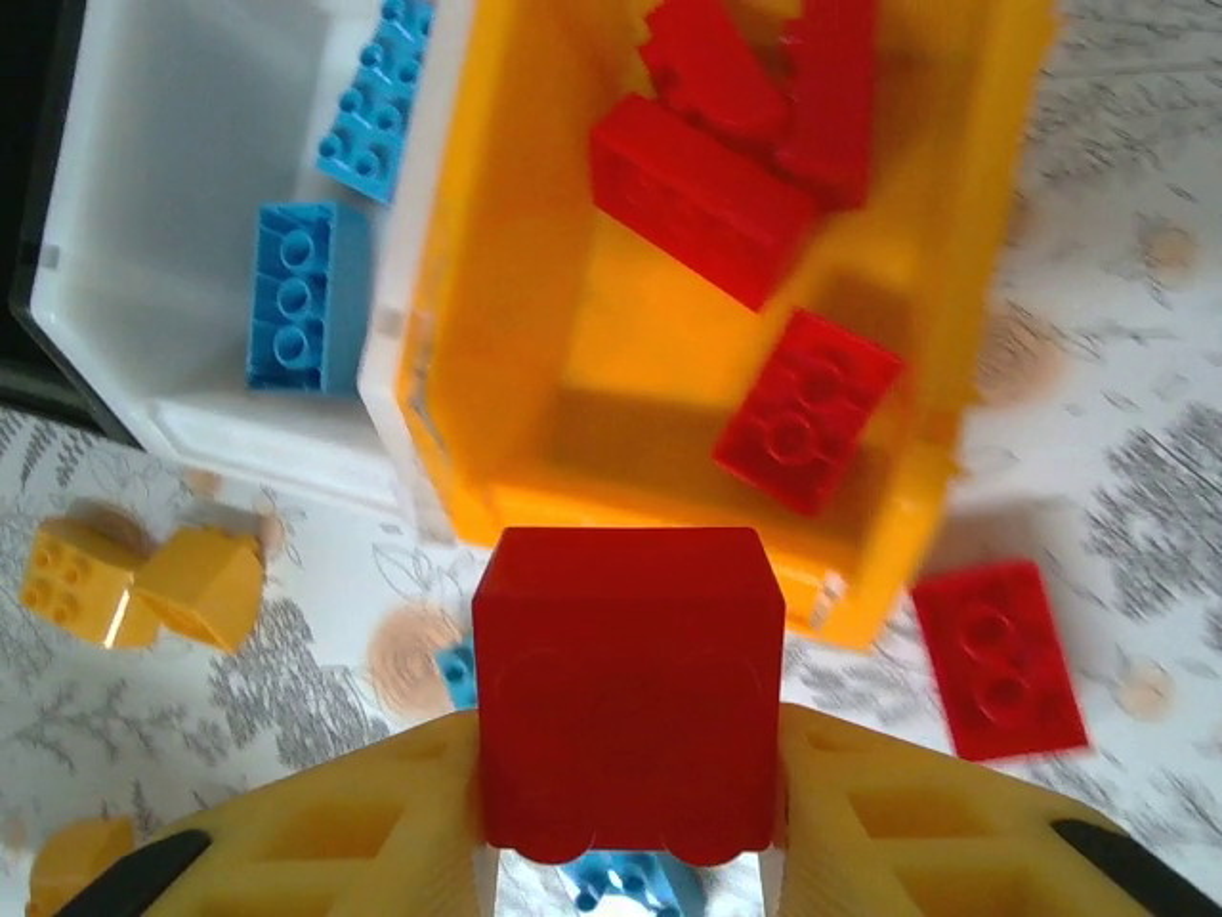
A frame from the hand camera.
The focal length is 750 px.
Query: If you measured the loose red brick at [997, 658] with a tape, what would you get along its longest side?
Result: It comes to about 48 millimeters.
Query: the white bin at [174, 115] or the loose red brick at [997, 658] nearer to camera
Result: That would be the loose red brick.
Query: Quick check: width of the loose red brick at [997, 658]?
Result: 31 millimeters, roughly.
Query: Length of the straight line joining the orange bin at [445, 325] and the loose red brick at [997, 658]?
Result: About 161 millimeters, straight-line.
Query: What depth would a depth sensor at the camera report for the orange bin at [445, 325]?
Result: Somewhere near 174 millimeters.
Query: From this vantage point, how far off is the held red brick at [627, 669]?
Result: About 77 millimeters from the camera.
